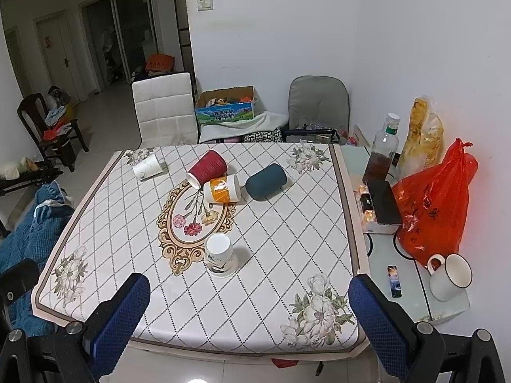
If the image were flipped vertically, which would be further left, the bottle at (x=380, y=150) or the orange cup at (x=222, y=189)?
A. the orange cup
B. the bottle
A

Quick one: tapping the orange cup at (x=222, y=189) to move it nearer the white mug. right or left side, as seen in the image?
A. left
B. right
A

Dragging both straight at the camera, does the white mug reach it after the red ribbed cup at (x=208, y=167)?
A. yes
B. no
B

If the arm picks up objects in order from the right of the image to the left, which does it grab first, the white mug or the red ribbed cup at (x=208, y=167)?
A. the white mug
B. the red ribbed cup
A

